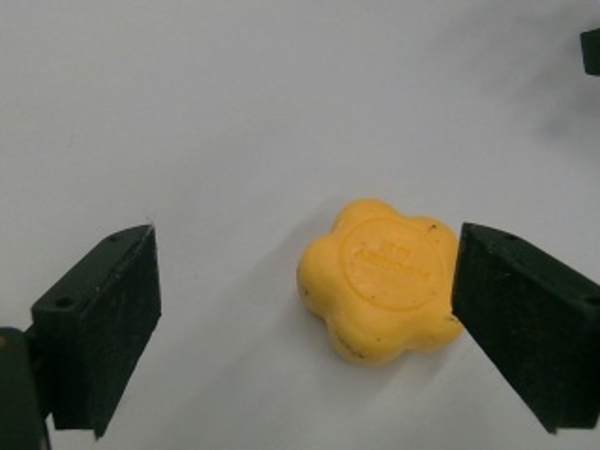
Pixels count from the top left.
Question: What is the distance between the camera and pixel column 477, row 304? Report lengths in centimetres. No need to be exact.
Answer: Somewhere near 9 centimetres.

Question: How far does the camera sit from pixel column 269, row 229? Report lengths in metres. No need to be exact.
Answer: Close to 0.20 metres.

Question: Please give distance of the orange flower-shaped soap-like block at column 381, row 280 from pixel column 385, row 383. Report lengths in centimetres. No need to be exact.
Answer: Around 4 centimetres.

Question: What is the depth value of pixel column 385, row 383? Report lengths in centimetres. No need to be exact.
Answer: I'd say 16 centimetres.

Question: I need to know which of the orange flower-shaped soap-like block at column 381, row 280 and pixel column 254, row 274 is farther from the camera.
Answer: That would be pixel column 254, row 274.

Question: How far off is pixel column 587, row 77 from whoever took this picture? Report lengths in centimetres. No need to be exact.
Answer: Depth: 27 centimetres.

